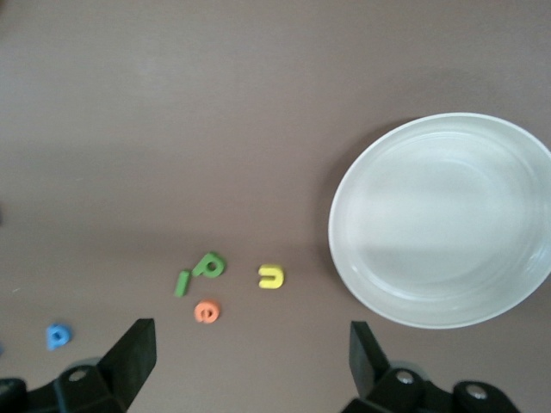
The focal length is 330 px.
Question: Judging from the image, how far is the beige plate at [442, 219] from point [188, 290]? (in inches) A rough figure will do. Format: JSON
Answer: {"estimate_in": 11}

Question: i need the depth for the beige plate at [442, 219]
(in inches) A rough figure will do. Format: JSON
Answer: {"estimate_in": 12}

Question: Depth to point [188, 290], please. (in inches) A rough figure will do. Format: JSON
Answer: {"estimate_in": 14}

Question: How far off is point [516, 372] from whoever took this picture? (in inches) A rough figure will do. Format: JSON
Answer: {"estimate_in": 13}

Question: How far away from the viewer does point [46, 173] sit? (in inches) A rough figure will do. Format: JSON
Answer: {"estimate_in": 14}

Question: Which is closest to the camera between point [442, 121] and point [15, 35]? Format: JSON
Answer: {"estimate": "point [442, 121]"}

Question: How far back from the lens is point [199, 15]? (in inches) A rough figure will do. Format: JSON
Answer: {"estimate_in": 11}

